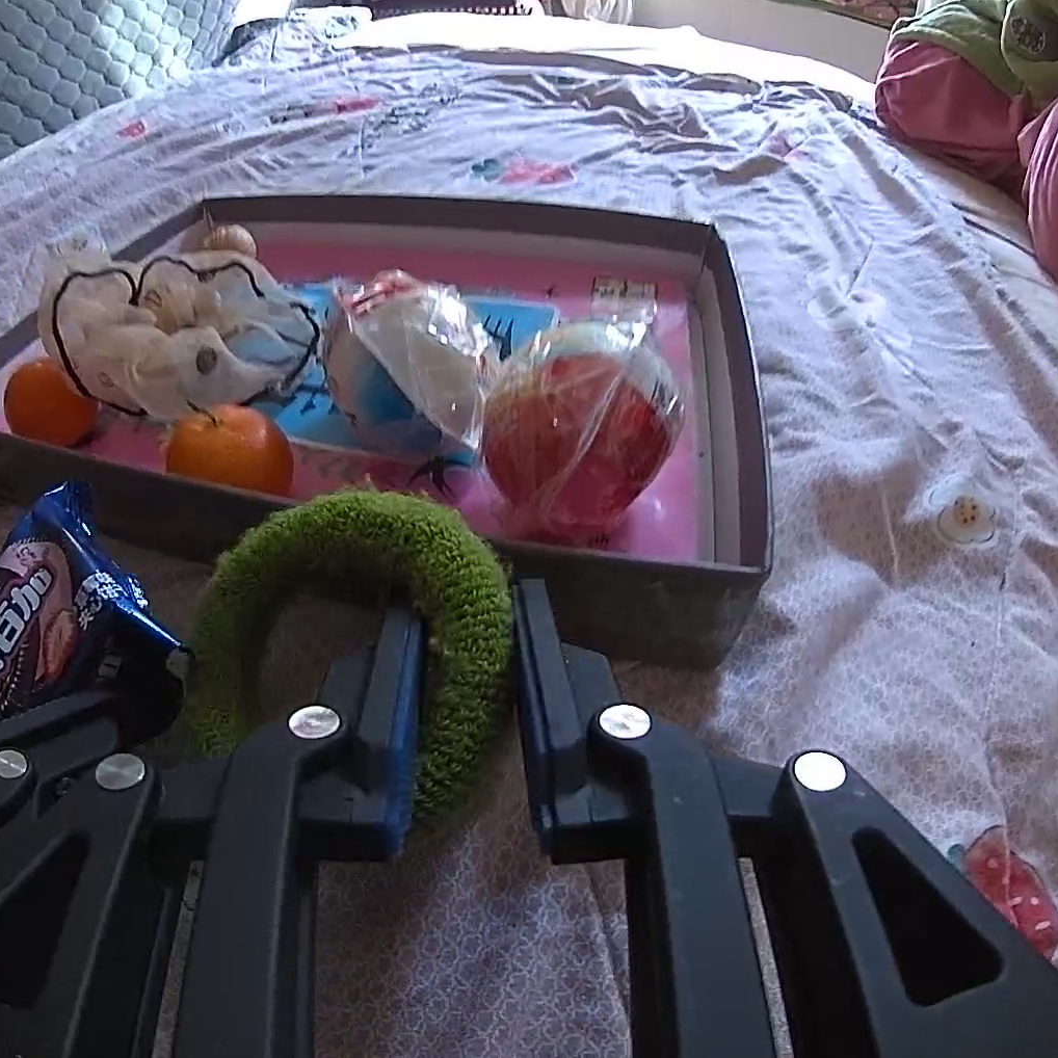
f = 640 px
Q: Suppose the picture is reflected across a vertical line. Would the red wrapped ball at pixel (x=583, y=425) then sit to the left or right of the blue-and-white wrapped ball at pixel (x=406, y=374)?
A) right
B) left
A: B
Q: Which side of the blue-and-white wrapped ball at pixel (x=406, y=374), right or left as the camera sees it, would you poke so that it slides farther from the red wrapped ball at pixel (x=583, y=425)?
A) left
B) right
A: B
